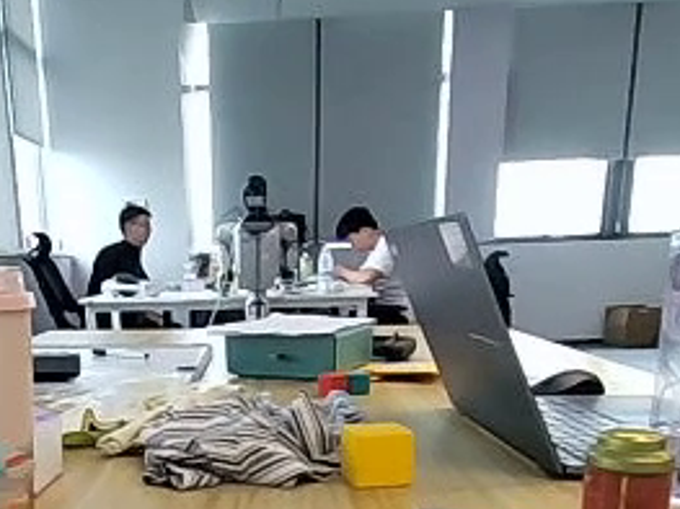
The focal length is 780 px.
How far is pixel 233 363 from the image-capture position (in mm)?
1065

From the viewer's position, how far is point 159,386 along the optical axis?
0.87m

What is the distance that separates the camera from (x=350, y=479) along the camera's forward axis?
0.61 m

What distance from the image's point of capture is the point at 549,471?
65.4 centimetres

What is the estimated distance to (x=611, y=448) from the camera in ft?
1.72

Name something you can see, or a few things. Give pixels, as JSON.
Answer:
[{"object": "laptop", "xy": [500, 357]}]

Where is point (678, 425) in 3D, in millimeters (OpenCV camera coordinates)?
(234, 122, 591)

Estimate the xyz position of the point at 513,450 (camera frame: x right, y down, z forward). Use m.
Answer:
(0.154, 0.175, 0.718)

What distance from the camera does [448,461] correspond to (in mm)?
677

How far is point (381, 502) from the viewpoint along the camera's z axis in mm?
570

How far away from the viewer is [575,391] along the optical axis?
92.5cm
